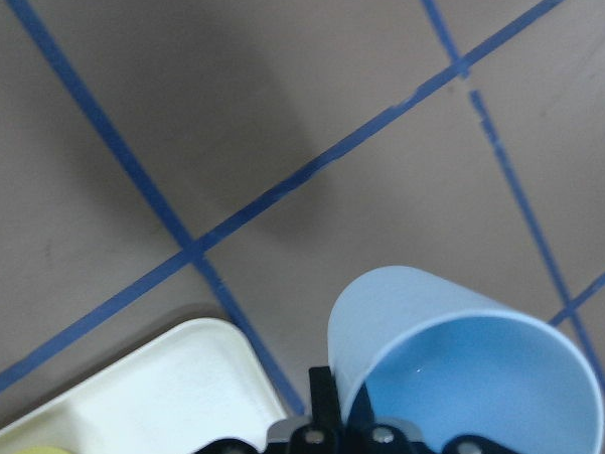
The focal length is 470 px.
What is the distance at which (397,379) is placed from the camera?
0.221 meters

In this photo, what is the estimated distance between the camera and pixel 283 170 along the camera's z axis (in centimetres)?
32.9

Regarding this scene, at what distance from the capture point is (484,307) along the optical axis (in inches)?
6.02

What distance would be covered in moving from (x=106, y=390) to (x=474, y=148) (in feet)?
1.054

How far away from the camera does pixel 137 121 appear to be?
0.298 m

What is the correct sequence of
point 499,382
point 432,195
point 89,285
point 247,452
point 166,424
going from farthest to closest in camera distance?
point 432,195 → point 166,424 → point 89,285 → point 499,382 → point 247,452

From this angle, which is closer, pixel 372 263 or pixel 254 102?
pixel 254 102

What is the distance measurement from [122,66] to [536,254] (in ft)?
1.159

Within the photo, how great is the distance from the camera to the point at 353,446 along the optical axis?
11.6cm

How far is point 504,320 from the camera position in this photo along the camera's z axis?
0.185 meters

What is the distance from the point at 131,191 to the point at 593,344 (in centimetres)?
42.5

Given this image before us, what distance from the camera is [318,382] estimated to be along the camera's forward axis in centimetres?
15.2

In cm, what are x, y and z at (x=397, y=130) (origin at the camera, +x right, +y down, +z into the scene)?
(7.0, -7.2, 35.0)

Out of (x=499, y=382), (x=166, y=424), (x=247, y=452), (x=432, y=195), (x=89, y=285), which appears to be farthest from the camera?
(x=432, y=195)

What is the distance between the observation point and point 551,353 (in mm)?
172

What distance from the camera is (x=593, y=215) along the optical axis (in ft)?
1.363

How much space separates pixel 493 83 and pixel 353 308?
0.264 meters

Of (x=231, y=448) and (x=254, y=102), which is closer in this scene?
(x=231, y=448)

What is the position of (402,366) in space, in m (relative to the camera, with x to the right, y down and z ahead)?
(0.048, 0.067, 0.225)

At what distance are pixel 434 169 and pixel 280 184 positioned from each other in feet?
0.403

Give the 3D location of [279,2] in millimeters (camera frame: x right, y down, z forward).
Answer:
(-15, -149, 312)

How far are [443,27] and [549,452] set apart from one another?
0.965ft
